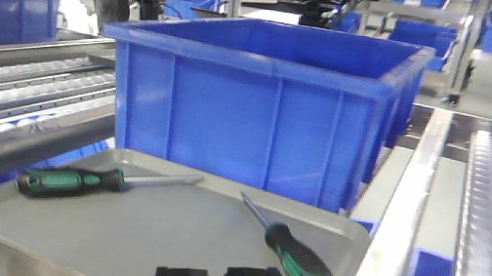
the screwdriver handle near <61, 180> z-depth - 50.6 cm
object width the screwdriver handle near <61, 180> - 3.1 cm
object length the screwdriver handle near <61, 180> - 10.8 cm
